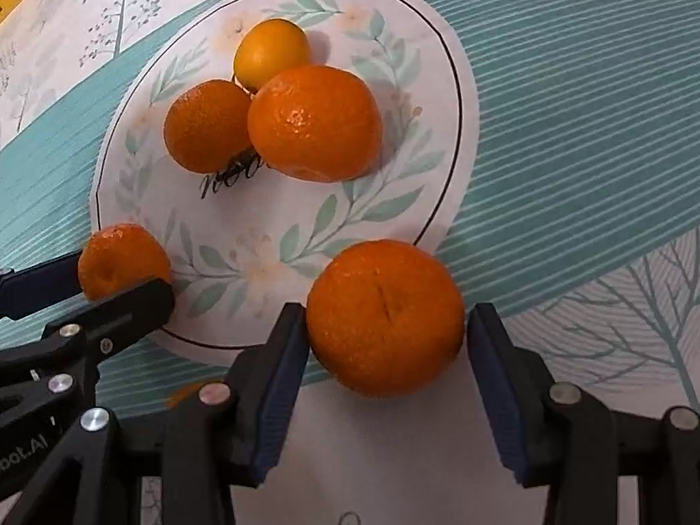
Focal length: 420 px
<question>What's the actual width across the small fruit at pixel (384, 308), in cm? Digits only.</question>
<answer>4.2</answer>
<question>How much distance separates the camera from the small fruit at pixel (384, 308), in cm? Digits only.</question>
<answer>10.2</answer>
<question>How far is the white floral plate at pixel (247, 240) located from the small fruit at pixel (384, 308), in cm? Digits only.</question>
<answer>8.0</answer>
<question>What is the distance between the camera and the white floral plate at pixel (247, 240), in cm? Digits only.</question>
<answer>15.9</answer>
